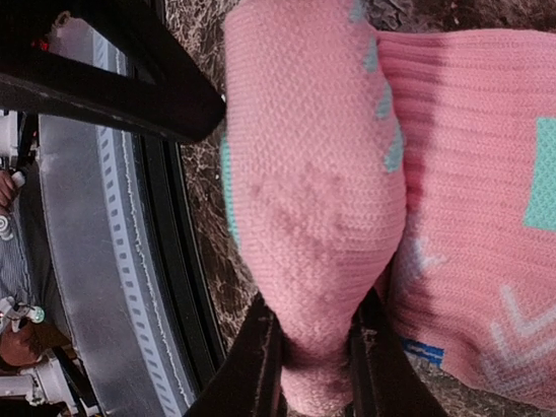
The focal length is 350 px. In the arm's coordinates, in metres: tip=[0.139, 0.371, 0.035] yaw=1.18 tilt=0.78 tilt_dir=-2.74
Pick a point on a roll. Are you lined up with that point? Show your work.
Roll: at (307, 175)
Spot straight below the gripper: (336, 286)
Error right in the image: about 0.006 m, ignoring height (the point only appears left of the landing spot because of the viewpoint)
Error up in the image: about 0.032 m
Image right, in the arm's axes = (cos(yaw), sin(yaw)) = (cos(1.18), sin(1.18)) = (0.381, 0.925)
Image up, in the arm's axes = (-sin(yaw), cos(yaw)) = (-0.925, 0.381)
Move = error right * image right + error up * image up = 0.006 * (0.381, 0.925) + 0.032 * (-0.925, 0.381) = (-0.027, 0.018) m
Target = tip + move = (0.139, 0.371) + (-0.027, 0.018) = (0.112, 0.389) m
Length of the move = sqrt((-0.027)^2 + 0.018^2) = 0.032 m
Lined up (within 0.02 m)? 0.032 >= 0.02, so no
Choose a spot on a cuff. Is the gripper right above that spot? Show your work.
Cuff: at (525, 233)
Spot straight below the gripper: (336, 286)
Error right in the image: about 0.045 m
Error up in the image: about 0.021 m
Image right, in the arm's axes = (cos(yaw), sin(yaw)) = (cos(1.18), sin(1.18)) = (0.381, 0.925)
Image up, in the arm's axes = (-sin(yaw), cos(yaw)) = (-0.925, 0.381)
Move = error right * image right + error up * image up = 0.045 * (0.381, 0.925) + 0.021 * (-0.925, 0.381) = (-0.002, 0.050) m
Target = tip + move = (0.139, 0.371) + (-0.002, 0.050) = (0.137, 0.421) m
Length of the move = sqrt((-0.002)^2 + 0.050^2) = 0.050 m
Lined up (within 0.02 m)? 0.050 >= 0.02, so no
